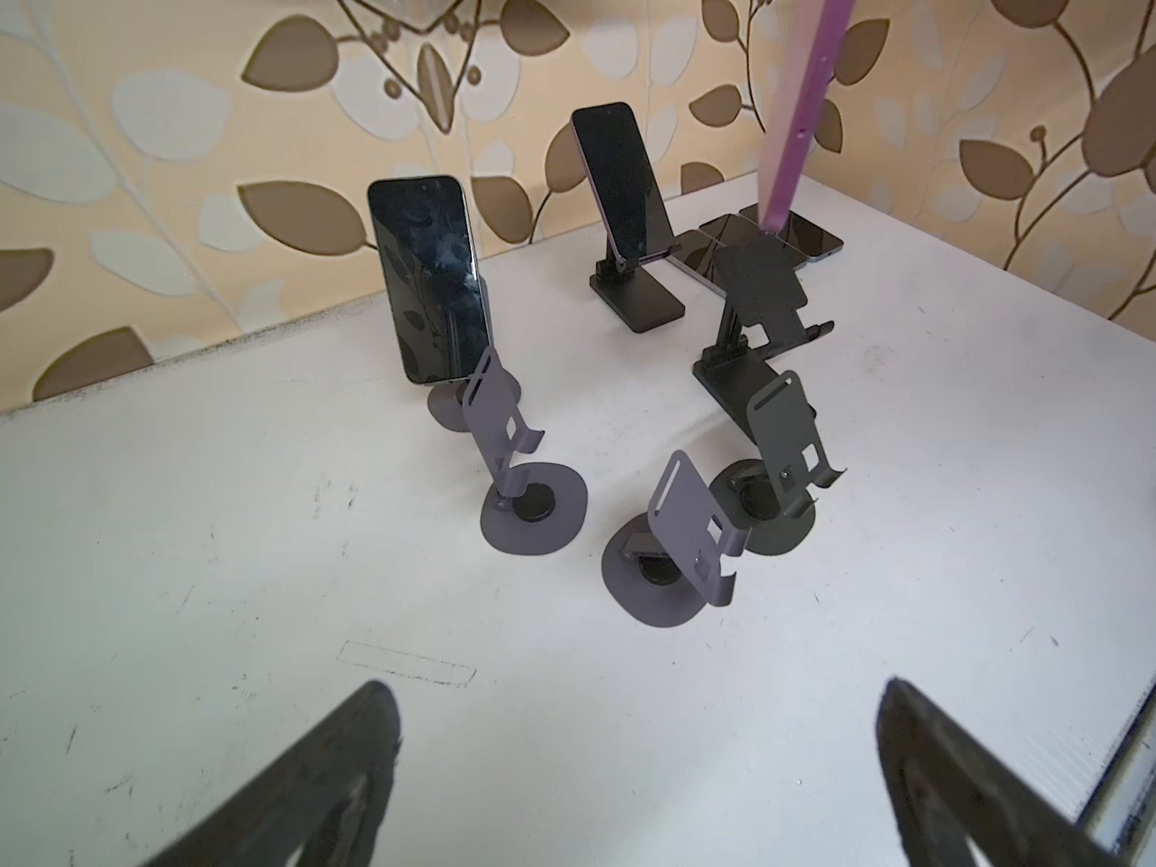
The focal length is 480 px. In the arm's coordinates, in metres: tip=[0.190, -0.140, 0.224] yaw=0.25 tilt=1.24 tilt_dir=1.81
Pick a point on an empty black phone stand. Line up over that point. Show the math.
Empty black phone stand: pixel (763, 300)
Spot straight below the gripper: (625, 856)
Error right in the picture ≈ 0.109 m
Error up in the picture ≈ 0.323 m
Picture right, in the arm's axes = (cos(yaw), sin(yaw)) = (cos(0.25), sin(0.25)) = (0.969, 0.247)
Picture up, in the arm's axes = (-sin(yaw), cos(yaw)) = (-0.247, 0.969)
Move = error right · picture right + error up · picture up = 0.109 · (0.969, 0.247) + 0.323 · (-0.247, 0.969) = (0.026, 0.340) m
Target = tip + move = (0.190, -0.140) + (0.026, 0.340) = (0.216, 0.200) m
Length of the move = √(0.026² + 0.340²) = 0.341 m
Already lined up (within 0.02 m)? 0.341 ≥ 0.02, so no
